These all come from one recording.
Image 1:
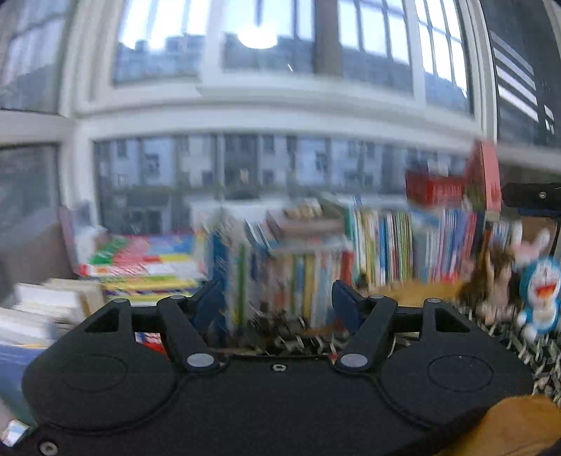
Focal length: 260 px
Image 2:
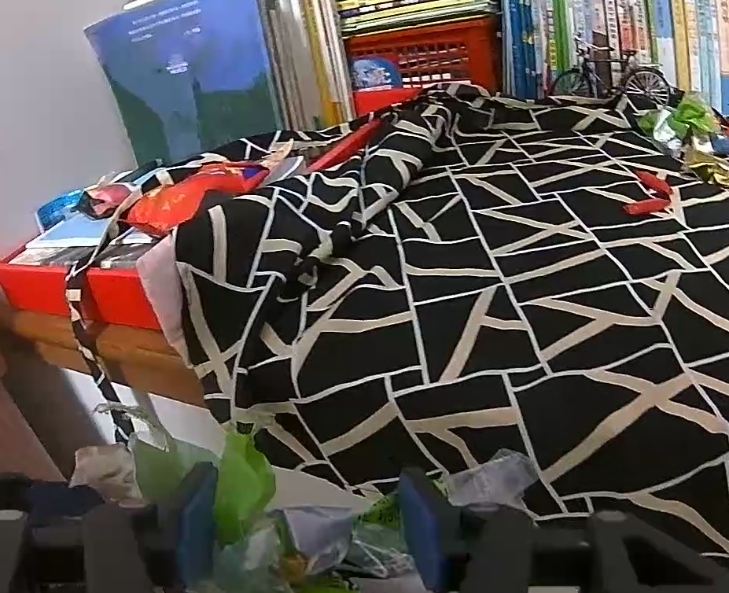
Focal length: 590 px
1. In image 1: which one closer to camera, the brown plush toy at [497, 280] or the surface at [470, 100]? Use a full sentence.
Measured from the camera, the closer of the brown plush toy at [497, 280] and the surface at [470, 100] is the brown plush toy at [497, 280].
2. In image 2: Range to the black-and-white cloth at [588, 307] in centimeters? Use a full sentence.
Looking through the camera, the black-and-white cloth at [588, 307] is about 36 centimetres away.
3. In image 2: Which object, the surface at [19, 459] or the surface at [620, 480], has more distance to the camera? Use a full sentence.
Between the surface at [620, 480] and the surface at [19, 459], the one that lies farther from the camera is the surface at [19, 459].
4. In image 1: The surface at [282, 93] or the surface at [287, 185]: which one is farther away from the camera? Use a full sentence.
From the camera's viewpoint, the farther of the surface at [282, 93] and the surface at [287, 185] is the surface at [287, 185].
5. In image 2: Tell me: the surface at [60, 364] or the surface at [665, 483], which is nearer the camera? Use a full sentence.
Between the surface at [665, 483] and the surface at [60, 364], the nearer to the camera turns out to be the surface at [665, 483].
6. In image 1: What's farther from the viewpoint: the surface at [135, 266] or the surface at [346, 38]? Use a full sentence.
Out of the surface at [135, 266] and the surface at [346, 38], the one further from the camera is the surface at [346, 38].
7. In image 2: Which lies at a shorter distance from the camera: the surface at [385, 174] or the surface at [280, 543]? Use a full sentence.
Between the surface at [385, 174] and the surface at [280, 543], the lens is nearest to the surface at [280, 543].
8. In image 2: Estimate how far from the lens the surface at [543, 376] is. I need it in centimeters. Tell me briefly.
The surface at [543, 376] is at a depth of 31 centimetres.
